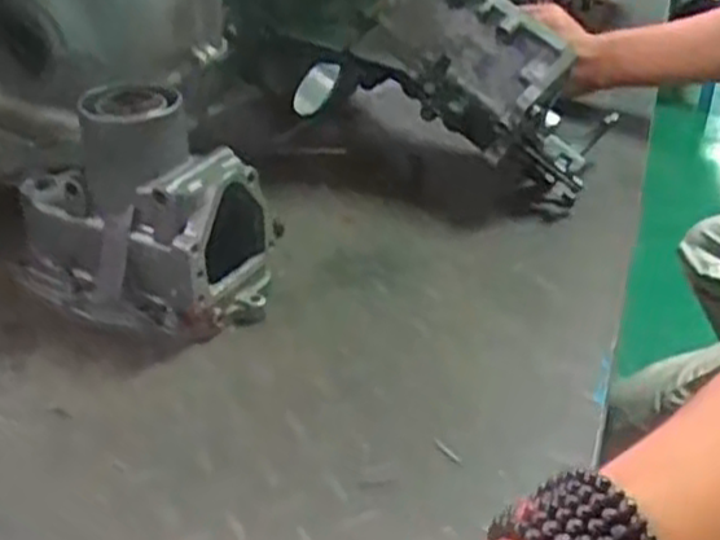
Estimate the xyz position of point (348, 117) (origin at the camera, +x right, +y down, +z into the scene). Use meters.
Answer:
(-0.010, -0.147, 0.891)

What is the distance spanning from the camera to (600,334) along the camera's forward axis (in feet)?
1.93

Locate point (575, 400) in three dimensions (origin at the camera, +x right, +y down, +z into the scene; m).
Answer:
(0.127, 0.077, 0.534)

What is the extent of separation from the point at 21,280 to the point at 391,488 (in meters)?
0.31

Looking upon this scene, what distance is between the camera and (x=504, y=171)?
72.9 cm

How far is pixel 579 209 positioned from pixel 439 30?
0.583ft

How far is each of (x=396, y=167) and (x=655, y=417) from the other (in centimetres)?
40.1

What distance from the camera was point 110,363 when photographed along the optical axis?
57.4cm

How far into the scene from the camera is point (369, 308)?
62.2 cm

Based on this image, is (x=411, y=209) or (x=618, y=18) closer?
(x=411, y=209)

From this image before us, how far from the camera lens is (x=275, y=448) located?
51.1cm

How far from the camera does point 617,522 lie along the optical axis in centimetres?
25.7

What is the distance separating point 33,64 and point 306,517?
410mm

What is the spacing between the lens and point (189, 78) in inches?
27.79

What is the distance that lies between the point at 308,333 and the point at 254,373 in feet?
0.17

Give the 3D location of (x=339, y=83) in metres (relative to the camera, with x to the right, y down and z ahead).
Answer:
(-0.018, -0.174, 0.869)

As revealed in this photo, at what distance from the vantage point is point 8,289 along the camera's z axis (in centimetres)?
63.5

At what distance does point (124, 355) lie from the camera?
0.58 metres

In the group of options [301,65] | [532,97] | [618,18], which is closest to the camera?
[532,97]

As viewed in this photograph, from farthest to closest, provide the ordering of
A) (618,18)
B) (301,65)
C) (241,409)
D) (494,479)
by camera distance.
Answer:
(618,18)
(301,65)
(241,409)
(494,479)

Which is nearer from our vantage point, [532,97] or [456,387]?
[456,387]

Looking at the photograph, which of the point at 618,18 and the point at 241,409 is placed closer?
the point at 241,409

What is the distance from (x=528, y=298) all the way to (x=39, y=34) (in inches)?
15.53
